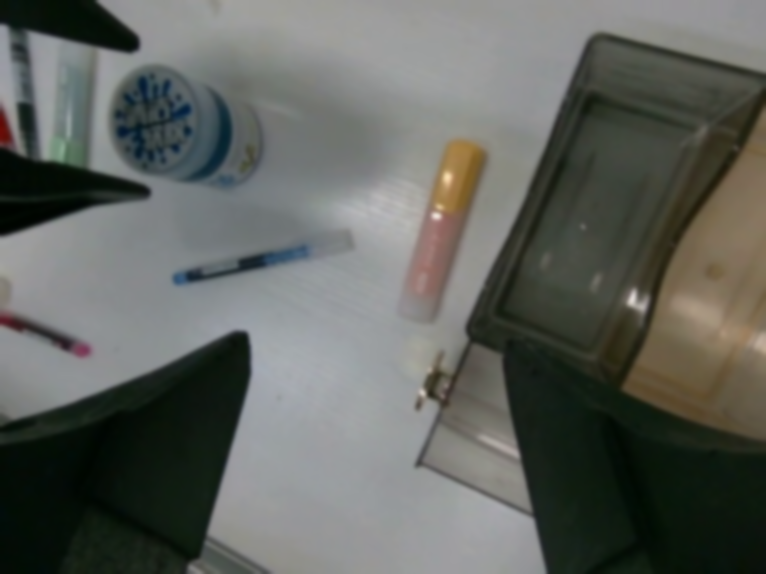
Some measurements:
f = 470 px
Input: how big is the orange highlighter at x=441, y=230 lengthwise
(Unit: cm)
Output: 11.7 cm
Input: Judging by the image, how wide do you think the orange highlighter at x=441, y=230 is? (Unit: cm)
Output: 2.7 cm
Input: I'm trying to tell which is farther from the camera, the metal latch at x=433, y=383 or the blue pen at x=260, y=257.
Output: the blue pen
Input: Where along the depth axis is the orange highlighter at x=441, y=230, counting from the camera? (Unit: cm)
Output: 29.3 cm
